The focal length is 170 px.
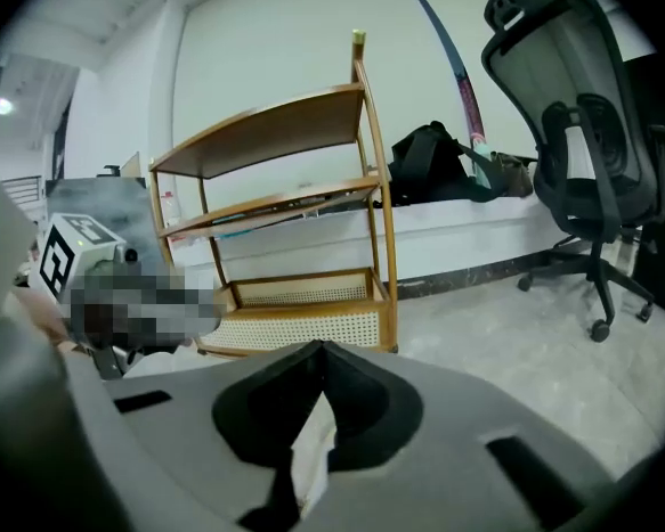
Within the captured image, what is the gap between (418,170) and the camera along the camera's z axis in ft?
1.476

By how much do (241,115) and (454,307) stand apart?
92.2 cm

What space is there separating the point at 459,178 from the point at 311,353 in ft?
2.766

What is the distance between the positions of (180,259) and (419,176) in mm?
1125

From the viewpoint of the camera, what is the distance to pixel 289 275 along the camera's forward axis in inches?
27.93

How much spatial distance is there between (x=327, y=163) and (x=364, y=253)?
470mm

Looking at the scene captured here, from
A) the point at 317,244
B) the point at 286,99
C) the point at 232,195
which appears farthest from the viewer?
the point at 232,195

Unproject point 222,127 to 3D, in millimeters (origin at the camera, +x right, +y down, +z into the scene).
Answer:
(-257, -328, 284)

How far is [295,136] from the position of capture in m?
0.430

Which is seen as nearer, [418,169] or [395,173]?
[418,169]

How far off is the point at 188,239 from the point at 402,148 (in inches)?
45.90

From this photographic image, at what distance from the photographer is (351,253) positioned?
66.8 cm

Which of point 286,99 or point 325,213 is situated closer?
point 286,99

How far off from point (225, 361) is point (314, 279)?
1.502 feet

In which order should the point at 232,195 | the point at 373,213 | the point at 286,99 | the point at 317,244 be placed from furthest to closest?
the point at 232,195, the point at 317,244, the point at 373,213, the point at 286,99

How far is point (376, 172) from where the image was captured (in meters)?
0.665

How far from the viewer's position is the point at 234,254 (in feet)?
2.242

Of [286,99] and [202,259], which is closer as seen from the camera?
[286,99]

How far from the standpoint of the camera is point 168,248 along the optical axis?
0.412 m

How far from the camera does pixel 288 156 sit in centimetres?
71.9

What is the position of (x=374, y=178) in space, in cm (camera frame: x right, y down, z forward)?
(8.7, -17.6, 31.5)

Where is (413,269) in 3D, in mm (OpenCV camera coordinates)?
(335, 16, 675)

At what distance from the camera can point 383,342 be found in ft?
1.392
